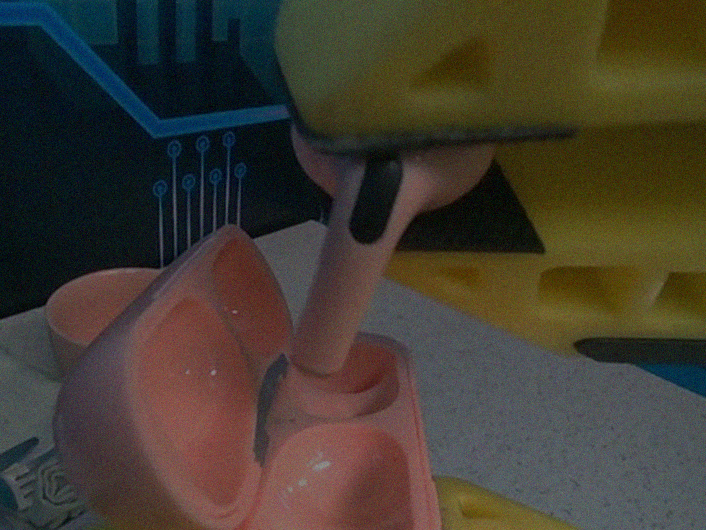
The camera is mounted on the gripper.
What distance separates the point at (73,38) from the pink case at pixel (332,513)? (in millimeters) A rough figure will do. In the real scene, the point at (73,38) and the pink case at pixel (332,513) are separated by 561mm, point to point.
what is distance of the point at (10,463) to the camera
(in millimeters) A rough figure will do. The point at (10,463) lies at roughly 381mm from the camera.
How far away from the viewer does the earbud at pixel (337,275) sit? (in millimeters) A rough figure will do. The range from the camera to the earbud at pixel (337,275) is 59mm.
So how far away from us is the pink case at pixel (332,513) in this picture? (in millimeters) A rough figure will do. The z-distance from the camera to the pink case at pixel (332,513) is 65mm.
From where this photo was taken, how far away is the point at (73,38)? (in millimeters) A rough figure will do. The estimated depth of the point at (73,38) from the camera is 527mm.
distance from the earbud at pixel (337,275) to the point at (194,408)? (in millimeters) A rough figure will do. A string stretched from the earbud at pixel (337,275) to the point at (194,408) would measure 21mm.
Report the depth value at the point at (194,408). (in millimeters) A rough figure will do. The camera is separated from the point at (194,408) by 63mm.
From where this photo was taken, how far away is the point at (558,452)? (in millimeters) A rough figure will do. From the look of it, the point at (558,452) is 487mm from the camera.
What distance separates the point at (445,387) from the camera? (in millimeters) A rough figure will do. The camera depth at the point at (445,387) is 545mm.
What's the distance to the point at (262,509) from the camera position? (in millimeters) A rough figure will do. From the look of it, the point at (262,509) is 62mm from the camera.
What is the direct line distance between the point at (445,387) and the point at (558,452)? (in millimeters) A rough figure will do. The real-world distance between the point at (445,387) and the point at (558,452) is approximately 106mm.
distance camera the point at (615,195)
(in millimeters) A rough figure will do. The distance from the camera to the point at (615,195) is 64mm.
